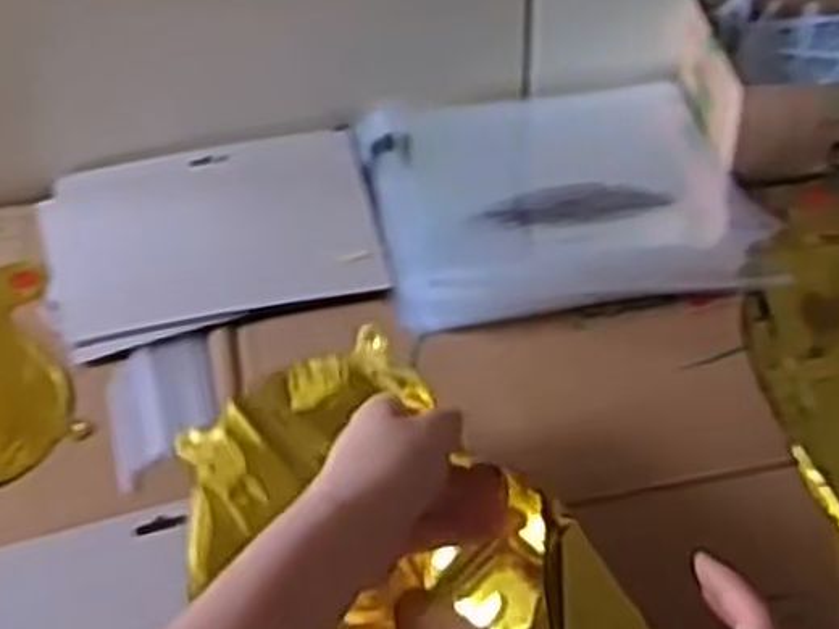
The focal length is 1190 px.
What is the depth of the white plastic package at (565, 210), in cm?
77.1
